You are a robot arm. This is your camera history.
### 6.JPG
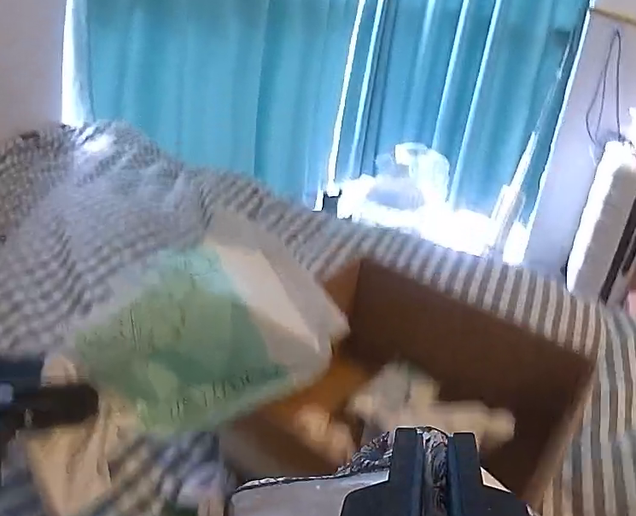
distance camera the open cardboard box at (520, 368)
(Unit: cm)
39.8 cm

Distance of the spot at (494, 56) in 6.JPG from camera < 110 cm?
no

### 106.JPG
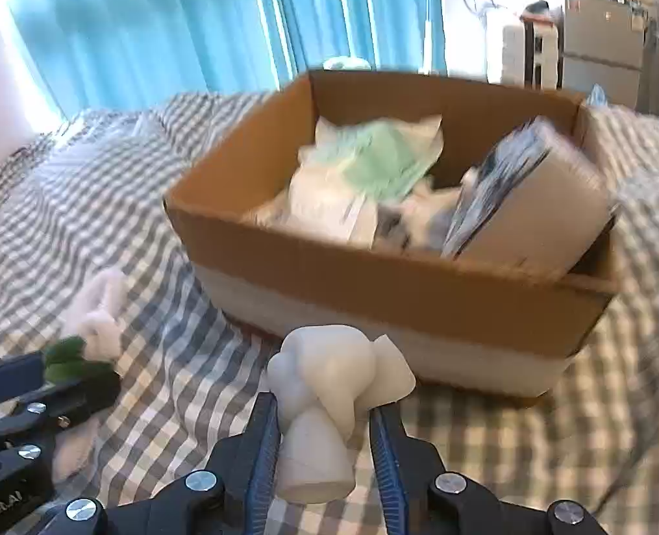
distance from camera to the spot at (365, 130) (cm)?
27.0 cm

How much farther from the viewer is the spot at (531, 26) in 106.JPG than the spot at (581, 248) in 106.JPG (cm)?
113.0 cm

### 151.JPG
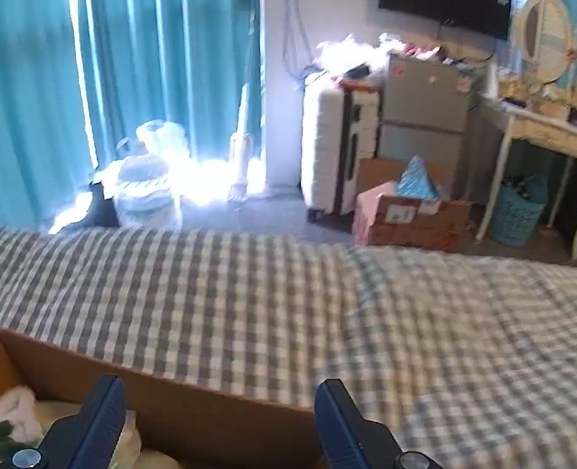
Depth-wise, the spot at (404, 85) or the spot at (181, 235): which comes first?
the spot at (181, 235)

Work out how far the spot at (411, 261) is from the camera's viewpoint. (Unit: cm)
44.3 cm

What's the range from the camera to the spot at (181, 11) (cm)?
173.5 cm

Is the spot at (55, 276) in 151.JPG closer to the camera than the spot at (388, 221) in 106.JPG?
no

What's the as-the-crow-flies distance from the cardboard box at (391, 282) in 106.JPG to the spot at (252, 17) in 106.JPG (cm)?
209.8 cm

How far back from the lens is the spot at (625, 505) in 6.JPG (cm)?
32.9 cm

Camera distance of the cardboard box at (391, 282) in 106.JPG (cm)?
16.4 cm

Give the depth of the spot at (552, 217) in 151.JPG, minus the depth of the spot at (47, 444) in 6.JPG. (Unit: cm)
182.0 cm

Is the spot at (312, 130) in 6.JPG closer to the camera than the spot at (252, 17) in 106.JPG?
no

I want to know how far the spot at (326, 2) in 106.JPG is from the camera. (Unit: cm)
185.4 cm

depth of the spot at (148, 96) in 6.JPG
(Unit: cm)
135.7 cm

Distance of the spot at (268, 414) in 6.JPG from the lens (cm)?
30.8 cm

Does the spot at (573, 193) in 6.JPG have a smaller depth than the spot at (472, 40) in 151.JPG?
no

